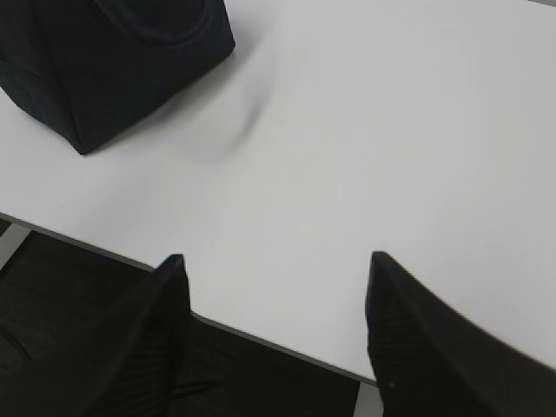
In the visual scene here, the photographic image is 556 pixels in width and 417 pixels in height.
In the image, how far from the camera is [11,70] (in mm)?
376

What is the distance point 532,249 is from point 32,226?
45.1 centimetres

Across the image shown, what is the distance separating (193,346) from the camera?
1.004 m

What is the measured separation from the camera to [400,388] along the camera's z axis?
94mm

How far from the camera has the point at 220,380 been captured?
0.965 m

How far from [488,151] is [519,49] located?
0.631 feet

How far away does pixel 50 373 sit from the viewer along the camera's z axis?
0.068 metres

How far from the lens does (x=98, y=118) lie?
0.408 m

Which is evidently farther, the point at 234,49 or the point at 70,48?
the point at 234,49

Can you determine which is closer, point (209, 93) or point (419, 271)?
point (419, 271)

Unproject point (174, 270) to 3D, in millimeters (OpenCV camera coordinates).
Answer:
(-27, 20, 107)

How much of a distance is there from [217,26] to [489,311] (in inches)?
15.38

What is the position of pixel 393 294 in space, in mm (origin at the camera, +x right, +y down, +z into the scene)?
(25, 23, 96)

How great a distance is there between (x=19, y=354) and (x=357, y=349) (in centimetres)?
96.2

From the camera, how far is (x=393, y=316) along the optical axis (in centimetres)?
9.7

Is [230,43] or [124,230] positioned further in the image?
[230,43]

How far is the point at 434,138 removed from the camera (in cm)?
45.8

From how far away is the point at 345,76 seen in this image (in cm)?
50.9

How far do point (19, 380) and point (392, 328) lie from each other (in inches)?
2.89

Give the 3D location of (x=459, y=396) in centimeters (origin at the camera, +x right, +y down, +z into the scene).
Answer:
(2.7, 3.0, 6.4)

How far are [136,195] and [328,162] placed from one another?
0.191m
